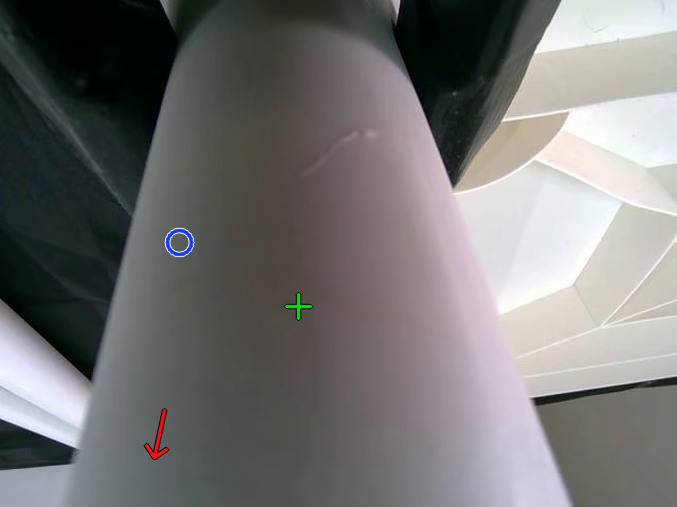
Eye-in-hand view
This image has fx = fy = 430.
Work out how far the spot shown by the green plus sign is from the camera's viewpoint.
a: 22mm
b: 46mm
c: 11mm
b
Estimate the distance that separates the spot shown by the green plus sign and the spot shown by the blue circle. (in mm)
18mm.
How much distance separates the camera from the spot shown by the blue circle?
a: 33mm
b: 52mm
b
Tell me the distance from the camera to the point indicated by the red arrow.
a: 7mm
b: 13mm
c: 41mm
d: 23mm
c
